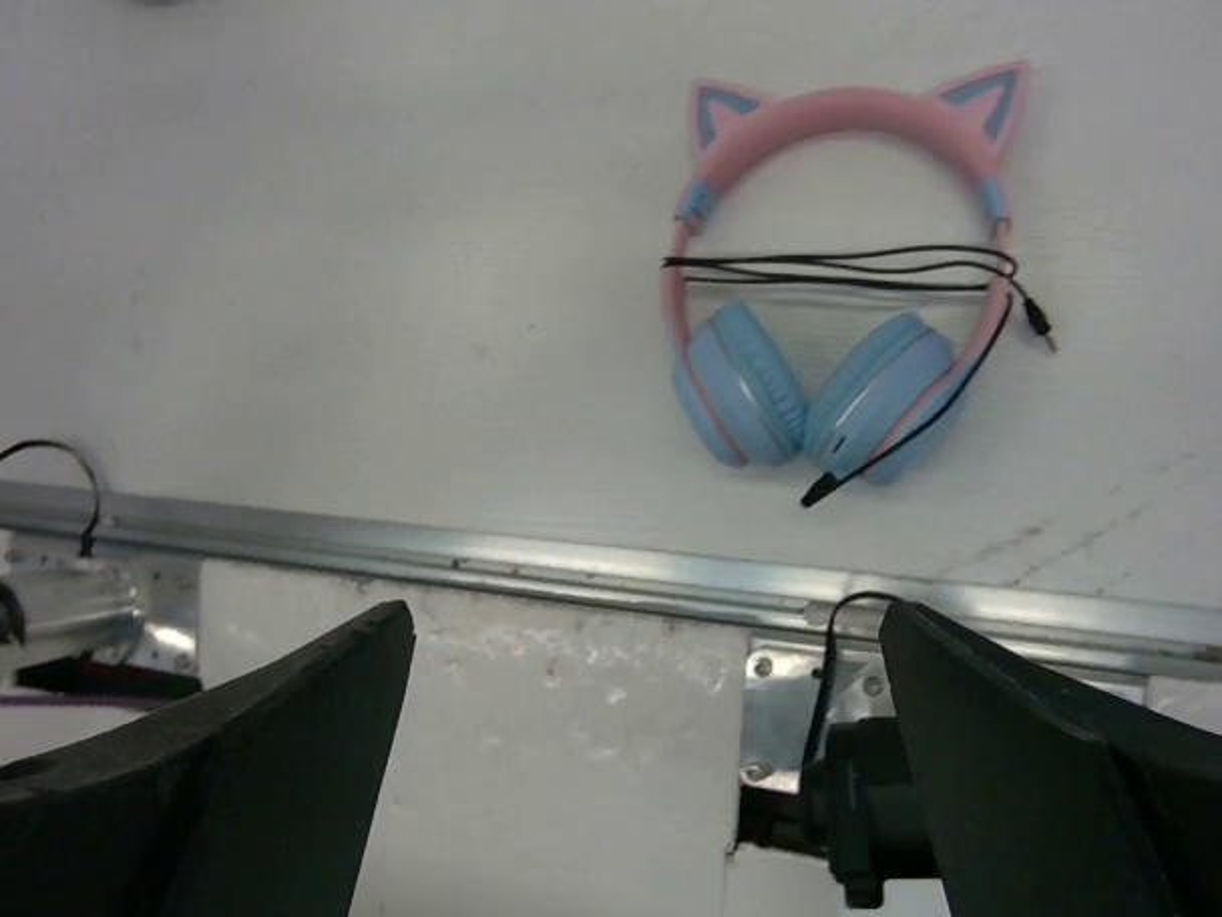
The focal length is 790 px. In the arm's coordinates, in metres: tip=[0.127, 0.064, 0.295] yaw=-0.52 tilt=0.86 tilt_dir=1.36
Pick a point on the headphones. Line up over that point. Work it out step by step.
Headphones: at (843, 282)
Where the gripper would land: (829, 509)
Offset right in the picture ≈ 0.008 m
Offset up in the picture ≈ 0.125 m
Picture right, in the arm's axes = (cos(yaw), sin(yaw)) = (cos(-0.52), sin(-0.52)) = (0.868, -0.497)
Picture up, in the arm's axes = (-sin(yaw), cos(yaw)) = (0.497, 0.868)
Move = offset right × picture right + offset up × picture up = 0.008 × (0.868, -0.497) + 0.125 × (0.497, 0.868) = (0.069, 0.105) m
Target = tip + move = (0.127, 0.064) + (0.069, 0.105) = (0.196, 0.169) m
Length of the move = √(0.069² + 0.105²) = 0.126 m
Lined up already (within 0.02 m)? 0.126 ≥ 0.02, so no
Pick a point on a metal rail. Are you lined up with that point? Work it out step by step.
Metal rail: at (605, 574)
Where the gripper would land: (829, 509)
Offset right in the picture ≈ -0.134 m
Offset up in the picture ≈ -0.041 m
Picture right, in the arm's axes = (cos(yaw), sin(yaw)) = (cos(-0.52), sin(-0.52)) = (0.868, -0.497)
Picture up, in the arm's axes = (-sin(yaw), cos(yaw)) = (0.497, 0.868)
Move = offset right × picture right + offset up × picture up = -0.134 × (0.868, -0.497) + (-0.041) × (0.497, 0.868) = (-0.137, 0.031) m
Target = tip + move = (0.127, 0.064) + (-0.137, 0.031) = (-0.010, 0.095) m
Length of the move = √((-0.137)² + 0.031²) = 0.140 m
Lined up (within 0.02 m)? 0.140 ≥ 0.02, so no
